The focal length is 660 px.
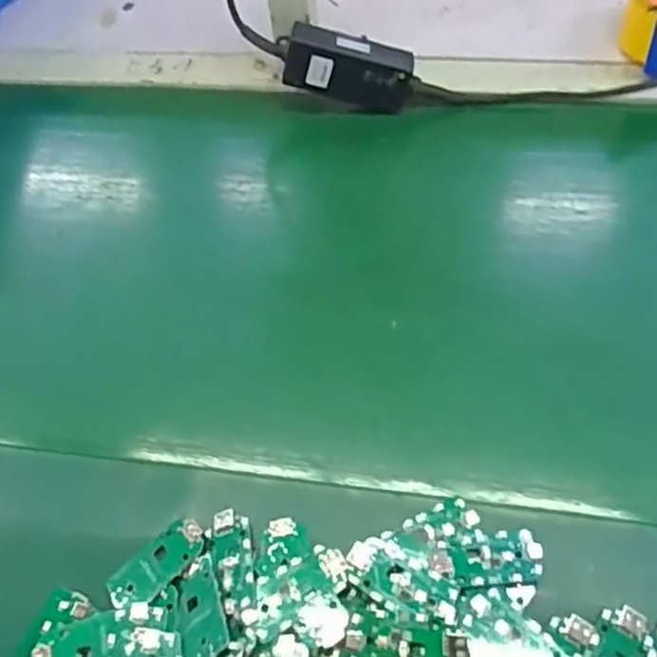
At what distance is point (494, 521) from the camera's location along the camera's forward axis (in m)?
0.407

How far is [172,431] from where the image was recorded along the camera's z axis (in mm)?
738

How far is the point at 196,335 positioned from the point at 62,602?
387 millimetres

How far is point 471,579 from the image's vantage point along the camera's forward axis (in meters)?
0.378

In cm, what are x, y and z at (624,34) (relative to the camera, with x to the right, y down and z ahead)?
(29.4, -29.2, 65.7)

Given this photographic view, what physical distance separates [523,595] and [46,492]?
31.8 cm

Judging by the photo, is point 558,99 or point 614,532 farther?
point 558,99

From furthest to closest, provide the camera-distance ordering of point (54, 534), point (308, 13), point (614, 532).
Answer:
1. point (308, 13)
2. point (54, 534)
3. point (614, 532)

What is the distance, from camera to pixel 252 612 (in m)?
0.372

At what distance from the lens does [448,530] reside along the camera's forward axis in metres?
0.402

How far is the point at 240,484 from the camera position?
1.439ft

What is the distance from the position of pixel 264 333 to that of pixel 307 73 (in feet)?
0.948

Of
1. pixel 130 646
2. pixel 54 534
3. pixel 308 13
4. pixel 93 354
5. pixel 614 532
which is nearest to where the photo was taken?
pixel 130 646

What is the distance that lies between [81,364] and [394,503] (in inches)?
16.38

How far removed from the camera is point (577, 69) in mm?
636

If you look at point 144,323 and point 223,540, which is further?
point 144,323

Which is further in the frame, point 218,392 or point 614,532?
point 218,392

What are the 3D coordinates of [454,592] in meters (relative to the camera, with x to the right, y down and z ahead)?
(0.071, 0.148, 0.371)

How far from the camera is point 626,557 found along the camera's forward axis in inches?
15.54

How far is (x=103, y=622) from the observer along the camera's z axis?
38.1cm

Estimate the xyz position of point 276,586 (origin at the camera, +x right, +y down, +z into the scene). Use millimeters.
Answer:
(-30, 149, 381)

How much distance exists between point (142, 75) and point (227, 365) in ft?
1.068

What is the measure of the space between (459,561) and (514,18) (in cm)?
58.4
